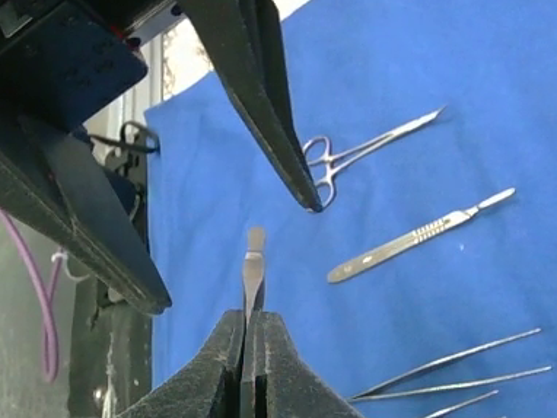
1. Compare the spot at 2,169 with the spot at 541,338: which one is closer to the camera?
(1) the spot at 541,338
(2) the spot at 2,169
2
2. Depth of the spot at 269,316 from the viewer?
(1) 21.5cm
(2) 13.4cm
2
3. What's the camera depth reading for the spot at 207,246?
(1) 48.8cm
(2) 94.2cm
1
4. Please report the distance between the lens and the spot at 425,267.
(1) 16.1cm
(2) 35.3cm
2
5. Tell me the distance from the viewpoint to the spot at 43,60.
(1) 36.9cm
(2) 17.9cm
2
